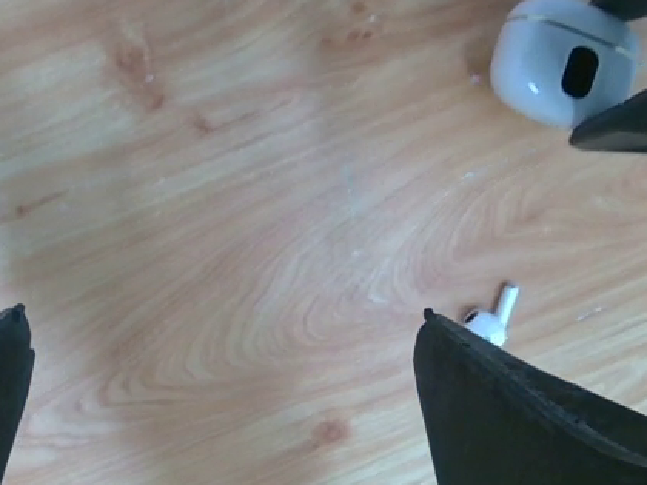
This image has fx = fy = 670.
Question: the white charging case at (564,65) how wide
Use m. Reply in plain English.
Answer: To fit around the white charging case at (564,65), the fingers should spread 0.052m.

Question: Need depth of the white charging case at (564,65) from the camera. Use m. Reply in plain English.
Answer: Measured from the camera, the white charging case at (564,65) is 0.238m away.

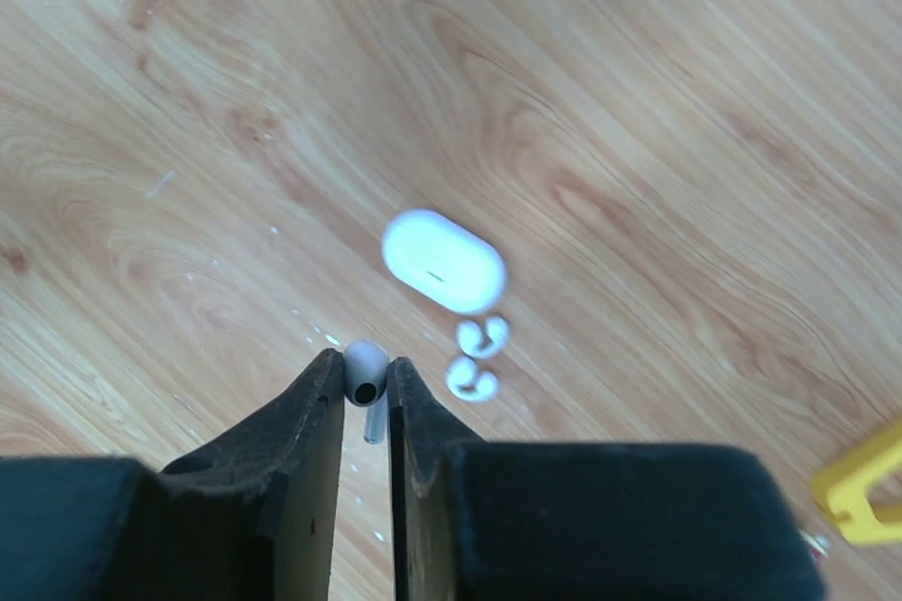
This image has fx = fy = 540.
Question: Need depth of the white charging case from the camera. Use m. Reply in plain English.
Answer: Measured from the camera, the white charging case is 0.272m away.

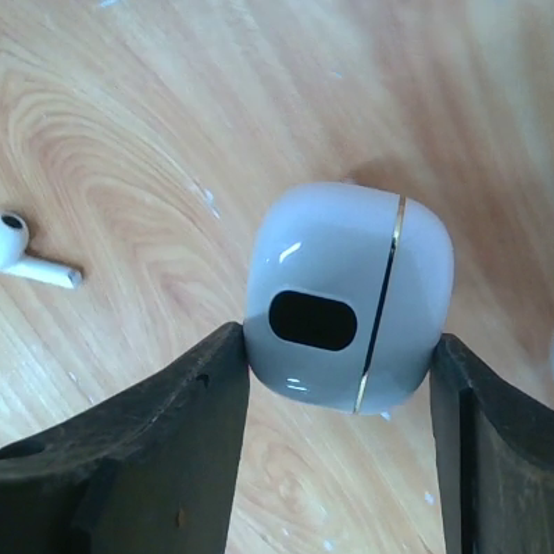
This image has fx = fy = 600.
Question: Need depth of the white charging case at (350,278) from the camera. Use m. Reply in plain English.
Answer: Measured from the camera, the white charging case at (350,278) is 0.118m away.

